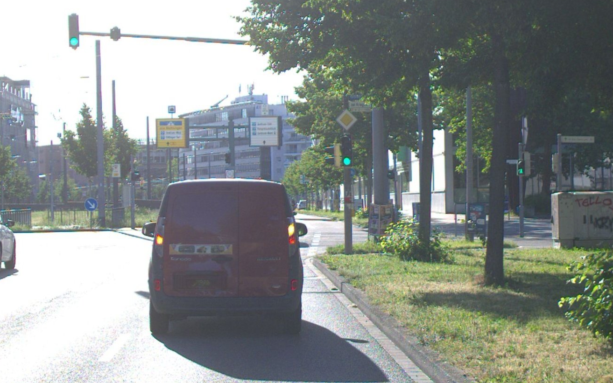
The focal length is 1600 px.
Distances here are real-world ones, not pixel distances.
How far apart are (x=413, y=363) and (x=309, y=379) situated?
5.61ft

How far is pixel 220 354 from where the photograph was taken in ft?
55.4

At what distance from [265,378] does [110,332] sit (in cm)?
502

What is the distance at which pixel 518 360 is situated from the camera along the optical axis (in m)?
14.1

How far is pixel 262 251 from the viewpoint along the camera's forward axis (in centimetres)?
1737

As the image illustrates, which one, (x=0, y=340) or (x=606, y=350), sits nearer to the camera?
(x=606, y=350)

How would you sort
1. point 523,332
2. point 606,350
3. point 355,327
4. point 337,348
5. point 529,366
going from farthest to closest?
point 355,327
point 337,348
point 523,332
point 606,350
point 529,366

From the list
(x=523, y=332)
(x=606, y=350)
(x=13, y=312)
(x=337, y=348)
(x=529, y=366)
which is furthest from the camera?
(x=13, y=312)

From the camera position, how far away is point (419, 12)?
87.6ft

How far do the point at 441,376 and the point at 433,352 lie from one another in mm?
1459

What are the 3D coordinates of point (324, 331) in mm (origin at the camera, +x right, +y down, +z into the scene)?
(223, 1730, 19802)

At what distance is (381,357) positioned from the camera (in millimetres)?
16731

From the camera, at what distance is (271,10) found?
32162 mm

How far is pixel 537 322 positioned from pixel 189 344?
3.87 metres

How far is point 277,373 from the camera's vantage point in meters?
15.0

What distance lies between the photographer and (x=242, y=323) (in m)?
17.5

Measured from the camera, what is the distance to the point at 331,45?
32.1 m

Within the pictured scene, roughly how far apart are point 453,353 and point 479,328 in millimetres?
2119

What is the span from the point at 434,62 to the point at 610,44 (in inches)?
397

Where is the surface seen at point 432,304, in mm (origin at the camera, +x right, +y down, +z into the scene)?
(1673, 1501, 21265)

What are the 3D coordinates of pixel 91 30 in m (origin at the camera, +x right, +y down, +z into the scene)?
(-5.42, -4.04, 40.34)

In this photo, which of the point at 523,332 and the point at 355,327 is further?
the point at 355,327

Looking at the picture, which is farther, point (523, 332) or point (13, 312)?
point (13, 312)
